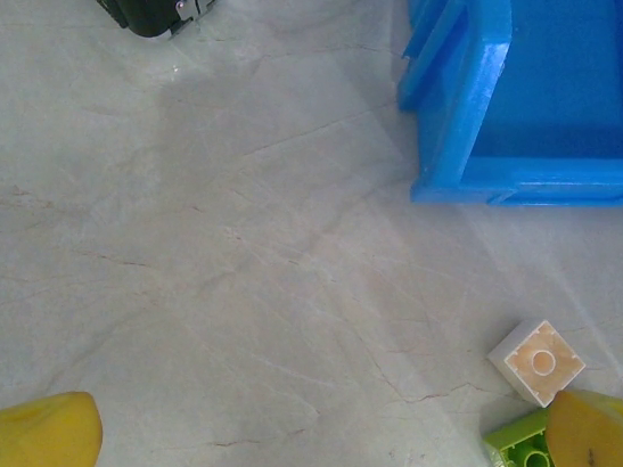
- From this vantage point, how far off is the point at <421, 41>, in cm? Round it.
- about 22 centimeters
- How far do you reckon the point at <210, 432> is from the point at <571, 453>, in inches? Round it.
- about 7 inches
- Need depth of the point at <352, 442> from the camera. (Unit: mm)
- about 229 millimeters
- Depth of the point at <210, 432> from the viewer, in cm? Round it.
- about 23 centimeters
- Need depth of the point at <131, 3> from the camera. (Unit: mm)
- about 209 millimeters
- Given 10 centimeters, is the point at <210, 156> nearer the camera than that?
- no
